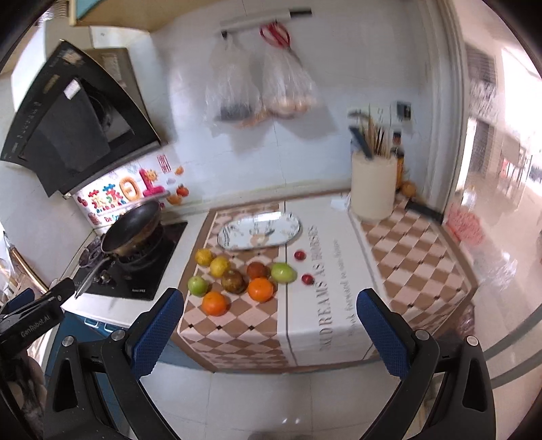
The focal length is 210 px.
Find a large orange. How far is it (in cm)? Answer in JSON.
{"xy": [260, 289], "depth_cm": 48.9}
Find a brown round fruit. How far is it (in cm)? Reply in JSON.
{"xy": [256, 269], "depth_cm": 52.8}
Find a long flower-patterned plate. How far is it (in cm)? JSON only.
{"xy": [266, 229], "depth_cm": 70.3}
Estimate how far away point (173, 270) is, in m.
0.652
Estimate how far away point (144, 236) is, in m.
0.621
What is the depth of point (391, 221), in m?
0.613
